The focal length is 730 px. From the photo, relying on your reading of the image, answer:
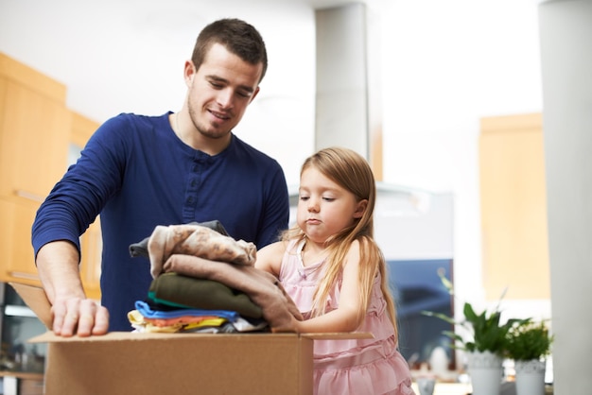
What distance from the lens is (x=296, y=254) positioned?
1425 mm

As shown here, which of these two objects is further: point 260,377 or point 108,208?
point 108,208

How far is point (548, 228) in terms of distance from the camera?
2.95 m

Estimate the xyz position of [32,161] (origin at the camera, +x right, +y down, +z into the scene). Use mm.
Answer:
(-1598, -221, 4438)

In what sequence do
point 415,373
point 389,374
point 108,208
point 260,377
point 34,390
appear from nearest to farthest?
point 260,377
point 389,374
point 108,208
point 34,390
point 415,373

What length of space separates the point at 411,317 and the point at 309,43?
8.25ft

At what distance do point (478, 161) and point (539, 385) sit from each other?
2.74m

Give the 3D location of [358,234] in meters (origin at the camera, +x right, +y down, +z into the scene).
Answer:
(0.12, 0.07, 1.40)

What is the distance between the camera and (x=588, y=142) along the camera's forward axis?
9.74 feet

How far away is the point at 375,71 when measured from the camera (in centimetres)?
345

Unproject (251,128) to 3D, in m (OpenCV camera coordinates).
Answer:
(-0.33, -0.52, 5.43)

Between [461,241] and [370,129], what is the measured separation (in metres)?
2.29

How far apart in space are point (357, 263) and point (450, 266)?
14.1ft

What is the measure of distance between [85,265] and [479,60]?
2.90m

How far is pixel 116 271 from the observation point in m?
1.61

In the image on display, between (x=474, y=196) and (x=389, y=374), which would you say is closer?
(x=389, y=374)

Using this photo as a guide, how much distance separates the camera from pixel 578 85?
304cm

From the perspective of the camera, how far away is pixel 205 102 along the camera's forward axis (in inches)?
62.3

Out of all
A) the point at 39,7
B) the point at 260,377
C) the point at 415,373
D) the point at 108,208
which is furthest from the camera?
the point at 415,373

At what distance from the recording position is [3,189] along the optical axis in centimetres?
422

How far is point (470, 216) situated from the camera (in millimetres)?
5316

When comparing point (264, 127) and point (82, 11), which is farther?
point (264, 127)

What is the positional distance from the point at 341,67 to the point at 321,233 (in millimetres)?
2110
